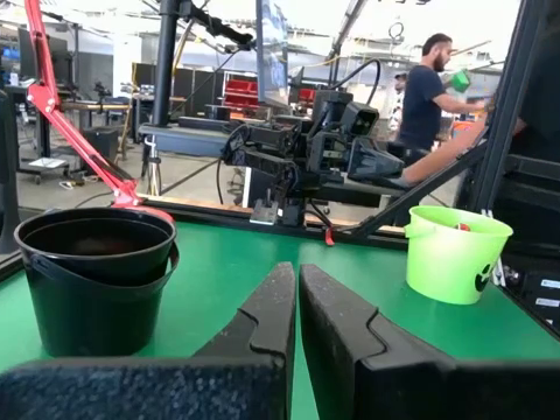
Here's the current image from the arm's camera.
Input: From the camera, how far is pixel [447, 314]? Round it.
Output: 0.54 m
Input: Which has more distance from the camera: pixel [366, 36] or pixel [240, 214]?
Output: Pixel [366, 36]
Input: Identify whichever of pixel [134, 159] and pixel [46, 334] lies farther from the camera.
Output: Pixel [134, 159]
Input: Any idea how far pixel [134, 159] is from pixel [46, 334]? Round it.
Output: 5.29 m
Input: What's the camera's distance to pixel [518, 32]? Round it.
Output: 0.67 m
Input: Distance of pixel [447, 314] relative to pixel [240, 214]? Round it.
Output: 0.46 m
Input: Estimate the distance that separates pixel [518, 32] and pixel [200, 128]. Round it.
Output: 0.90 m
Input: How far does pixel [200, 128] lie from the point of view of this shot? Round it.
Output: 1.26 m
